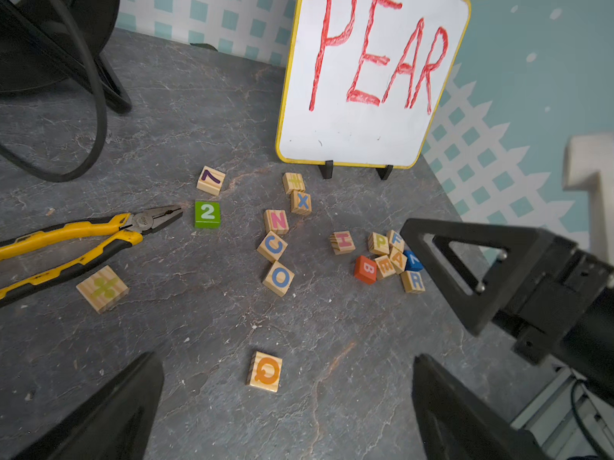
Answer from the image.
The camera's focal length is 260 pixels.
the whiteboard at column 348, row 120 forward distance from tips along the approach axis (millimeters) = 381
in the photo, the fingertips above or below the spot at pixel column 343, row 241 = below
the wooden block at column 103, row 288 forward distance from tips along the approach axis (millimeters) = 125
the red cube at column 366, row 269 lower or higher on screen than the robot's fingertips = higher
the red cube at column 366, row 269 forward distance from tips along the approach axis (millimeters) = 247
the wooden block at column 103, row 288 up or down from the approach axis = down
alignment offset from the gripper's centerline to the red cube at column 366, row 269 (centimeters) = right 12.1, down 13.9
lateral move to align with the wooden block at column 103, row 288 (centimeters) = left 16.8
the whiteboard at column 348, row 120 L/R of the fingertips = right
